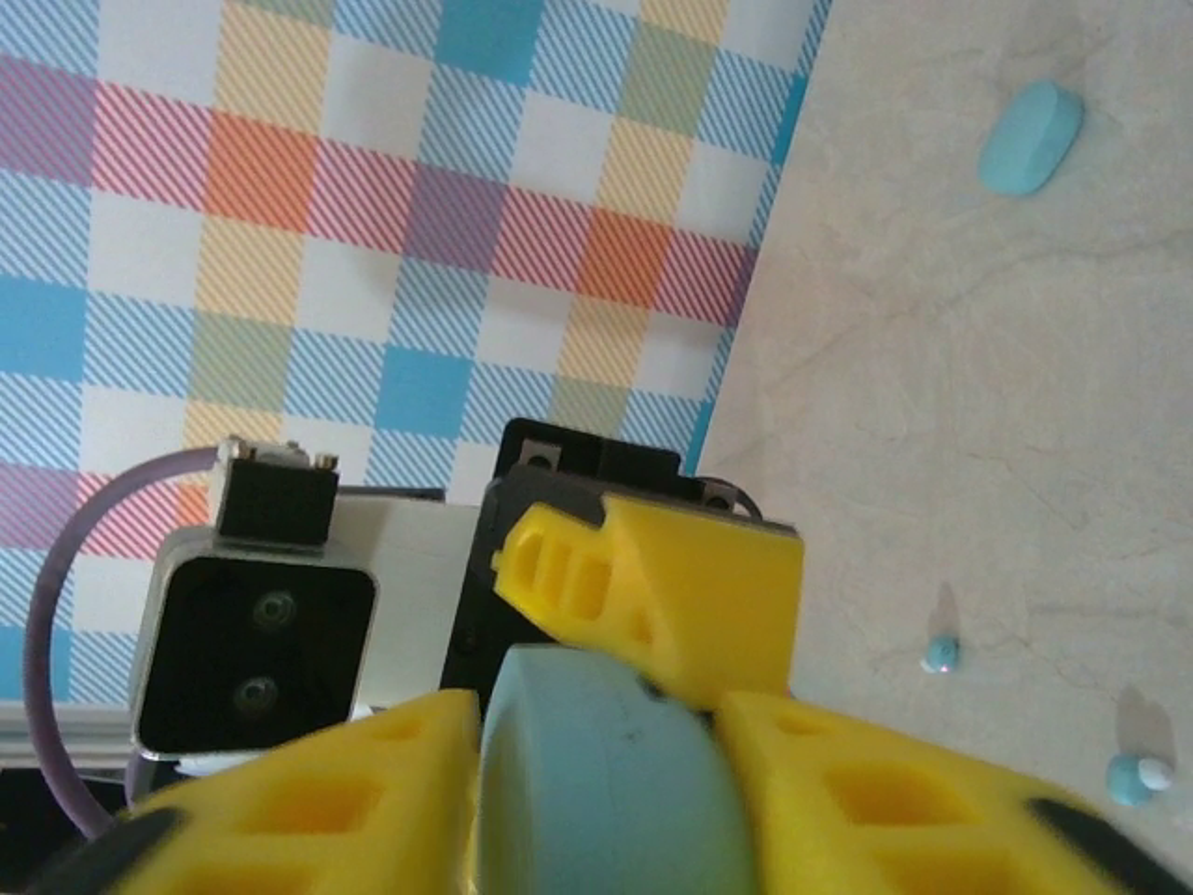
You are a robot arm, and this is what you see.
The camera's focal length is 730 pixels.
Can you estimate how wide the case at (x=1031, y=138) actually is?

about 4.1 cm

